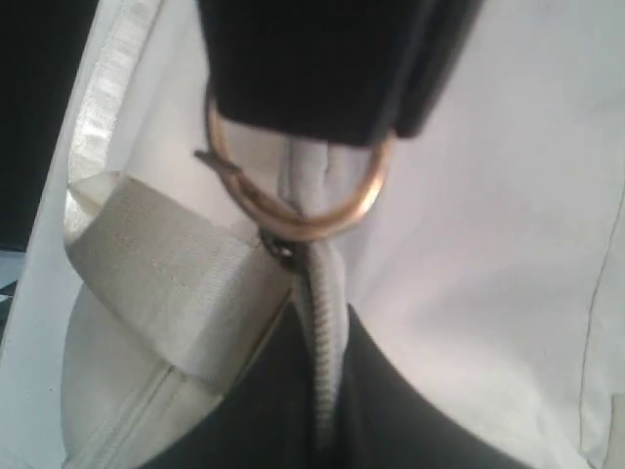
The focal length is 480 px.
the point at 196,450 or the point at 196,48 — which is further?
the point at 196,48

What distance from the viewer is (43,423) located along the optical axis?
280 millimetres

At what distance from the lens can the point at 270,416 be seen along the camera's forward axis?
7.2 centimetres

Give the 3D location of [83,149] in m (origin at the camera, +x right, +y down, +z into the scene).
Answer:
(-0.129, -0.038, 0.275)

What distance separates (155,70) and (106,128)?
4.5 cm

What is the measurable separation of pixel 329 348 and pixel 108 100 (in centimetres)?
24.0

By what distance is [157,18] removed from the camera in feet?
0.945

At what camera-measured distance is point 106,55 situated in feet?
0.919

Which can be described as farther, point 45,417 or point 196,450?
point 45,417

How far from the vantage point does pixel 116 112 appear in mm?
281

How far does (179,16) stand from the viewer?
0.291 metres

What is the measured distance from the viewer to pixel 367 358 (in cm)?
9.0

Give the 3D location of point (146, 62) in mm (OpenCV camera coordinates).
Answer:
(-97, -91, 286)

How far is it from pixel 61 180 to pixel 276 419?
254mm

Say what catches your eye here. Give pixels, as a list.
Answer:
- brass zip-pull ring [293,201]
- grey ribbed zip piping [327,293]
- webbing handle [167,273]

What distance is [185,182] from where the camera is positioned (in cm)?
27.8

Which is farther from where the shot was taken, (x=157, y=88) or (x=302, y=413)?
(x=157, y=88)

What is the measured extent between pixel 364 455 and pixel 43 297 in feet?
0.890
